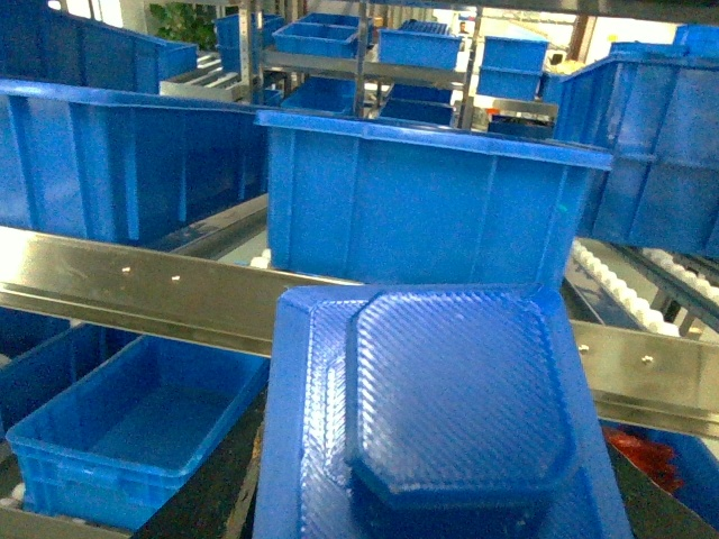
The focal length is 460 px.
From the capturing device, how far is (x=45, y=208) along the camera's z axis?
482mm

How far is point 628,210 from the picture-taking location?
32.82 inches

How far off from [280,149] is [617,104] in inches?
25.30

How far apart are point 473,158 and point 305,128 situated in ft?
0.534

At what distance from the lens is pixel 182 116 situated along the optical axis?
0.545 m

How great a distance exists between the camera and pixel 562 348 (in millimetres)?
66

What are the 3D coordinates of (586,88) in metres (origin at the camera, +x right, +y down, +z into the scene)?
(0.425, -0.377, 0.879)

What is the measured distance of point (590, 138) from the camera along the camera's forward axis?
85.1 centimetres

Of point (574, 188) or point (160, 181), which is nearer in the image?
point (574, 188)

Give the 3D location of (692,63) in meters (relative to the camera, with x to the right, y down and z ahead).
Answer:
(0.518, -0.349, 0.723)

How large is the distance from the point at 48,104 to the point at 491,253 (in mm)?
458

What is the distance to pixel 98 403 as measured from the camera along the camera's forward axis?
912 mm

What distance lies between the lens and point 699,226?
0.819 metres

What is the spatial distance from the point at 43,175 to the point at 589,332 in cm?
56.6

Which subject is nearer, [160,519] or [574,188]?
[160,519]

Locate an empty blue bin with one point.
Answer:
(125,417)

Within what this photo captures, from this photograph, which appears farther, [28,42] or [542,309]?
[28,42]

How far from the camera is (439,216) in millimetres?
457
